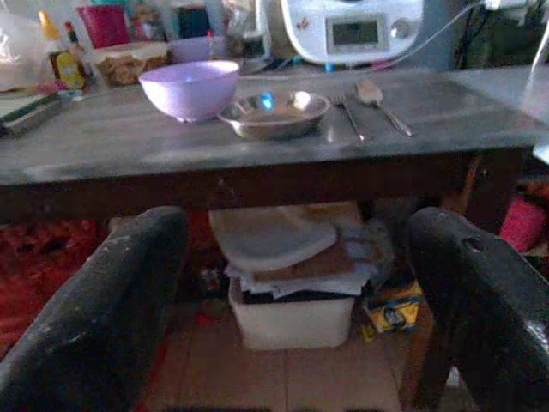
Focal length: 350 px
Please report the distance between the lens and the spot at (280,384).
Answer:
89 cm
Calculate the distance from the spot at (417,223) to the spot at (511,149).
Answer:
39 cm
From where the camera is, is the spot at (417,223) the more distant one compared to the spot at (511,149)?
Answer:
no
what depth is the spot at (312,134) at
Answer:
43 cm
